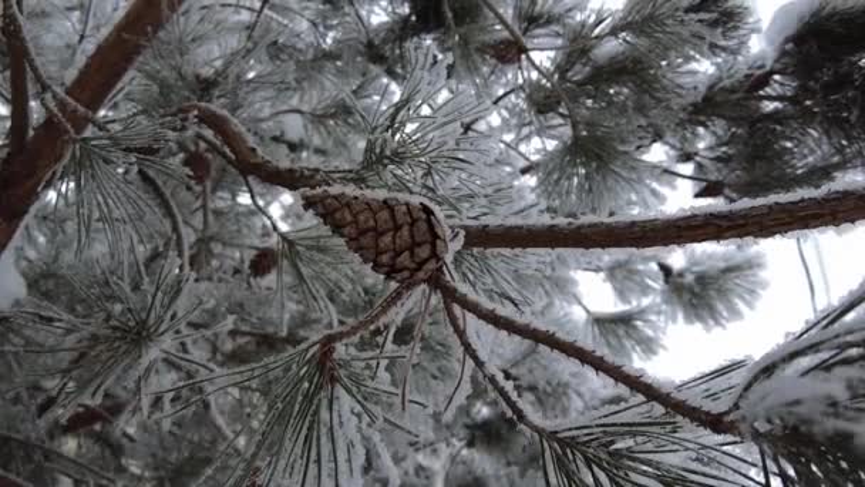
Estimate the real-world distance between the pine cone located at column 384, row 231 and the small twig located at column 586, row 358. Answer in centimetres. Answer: about 9.3 cm
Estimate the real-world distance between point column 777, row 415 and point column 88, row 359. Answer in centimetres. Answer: about 36.0 cm
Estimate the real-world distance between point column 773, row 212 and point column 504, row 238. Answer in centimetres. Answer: about 10.8 cm
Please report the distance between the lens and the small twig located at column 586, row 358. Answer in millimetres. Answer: about 418 mm
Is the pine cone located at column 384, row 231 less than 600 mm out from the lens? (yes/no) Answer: yes
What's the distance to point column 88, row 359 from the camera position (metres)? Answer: about 0.563 m
